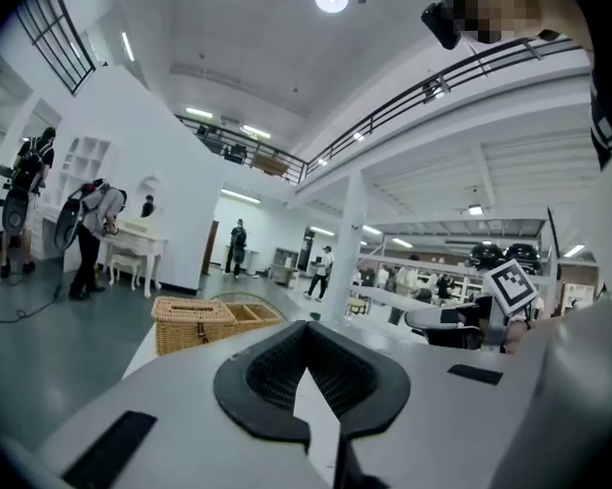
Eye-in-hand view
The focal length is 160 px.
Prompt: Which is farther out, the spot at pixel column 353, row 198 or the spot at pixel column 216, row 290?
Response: the spot at pixel column 216, row 290

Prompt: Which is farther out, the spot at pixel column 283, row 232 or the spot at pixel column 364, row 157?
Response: the spot at pixel column 283, row 232

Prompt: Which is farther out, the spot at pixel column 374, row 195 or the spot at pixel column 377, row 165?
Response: the spot at pixel column 374, row 195

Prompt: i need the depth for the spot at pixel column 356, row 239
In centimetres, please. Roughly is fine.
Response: roughly 212 centimeters

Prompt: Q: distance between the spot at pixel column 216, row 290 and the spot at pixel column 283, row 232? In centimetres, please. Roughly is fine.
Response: roughly 322 centimeters

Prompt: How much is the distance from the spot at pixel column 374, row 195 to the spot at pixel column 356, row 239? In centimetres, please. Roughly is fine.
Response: roughly 142 centimeters

